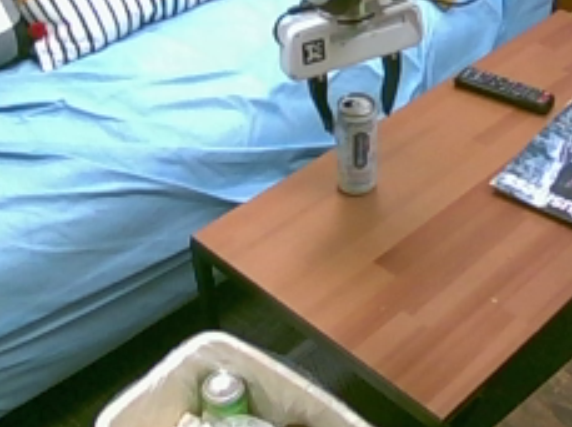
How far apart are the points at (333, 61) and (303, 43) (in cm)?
5.2
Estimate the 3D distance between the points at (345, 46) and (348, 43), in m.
0.005
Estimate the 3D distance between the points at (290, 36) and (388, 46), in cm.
14.3
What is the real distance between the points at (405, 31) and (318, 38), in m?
0.126
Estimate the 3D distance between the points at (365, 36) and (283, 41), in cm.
11.1
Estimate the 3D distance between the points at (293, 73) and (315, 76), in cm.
3.7
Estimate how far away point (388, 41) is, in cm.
131.2
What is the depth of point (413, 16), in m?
1.311
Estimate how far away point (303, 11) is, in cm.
124.8
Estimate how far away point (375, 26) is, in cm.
129.6
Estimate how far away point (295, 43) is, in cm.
124.8
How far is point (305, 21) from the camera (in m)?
1.251
